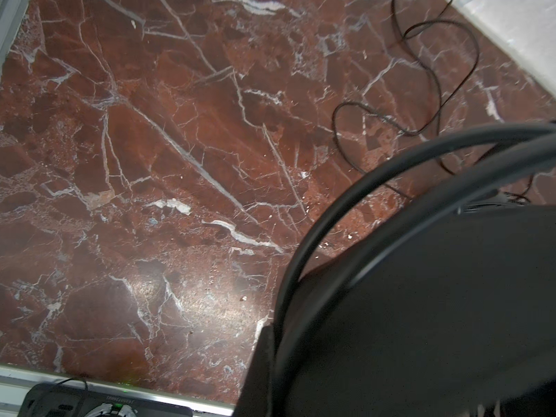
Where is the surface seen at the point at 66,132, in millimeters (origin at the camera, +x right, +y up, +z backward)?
(-253, 85, -283)

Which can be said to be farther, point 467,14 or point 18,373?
point 467,14

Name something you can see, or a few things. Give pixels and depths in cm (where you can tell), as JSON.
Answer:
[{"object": "headphones", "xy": [455, 307]}, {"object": "thin cable", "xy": [334, 121]}, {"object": "red marble table", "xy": [165, 181], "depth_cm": 31.3}]

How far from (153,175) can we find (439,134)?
473 mm

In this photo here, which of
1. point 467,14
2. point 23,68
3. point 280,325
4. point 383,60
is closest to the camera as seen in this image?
point 280,325

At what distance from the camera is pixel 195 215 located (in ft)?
1.067

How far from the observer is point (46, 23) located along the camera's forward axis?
27.1 centimetres

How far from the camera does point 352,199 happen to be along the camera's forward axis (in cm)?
8.1

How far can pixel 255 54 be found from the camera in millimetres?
328

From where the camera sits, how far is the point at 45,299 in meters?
0.291

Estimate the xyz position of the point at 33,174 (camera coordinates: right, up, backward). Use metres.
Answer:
(-0.287, 0.038, -0.279)

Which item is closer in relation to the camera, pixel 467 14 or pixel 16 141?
pixel 16 141

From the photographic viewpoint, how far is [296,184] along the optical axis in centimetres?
35.7

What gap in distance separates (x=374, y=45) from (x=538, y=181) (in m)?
0.454

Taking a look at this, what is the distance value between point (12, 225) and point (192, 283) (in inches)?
8.41

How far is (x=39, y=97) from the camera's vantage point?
275 mm

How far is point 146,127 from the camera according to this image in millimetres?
303
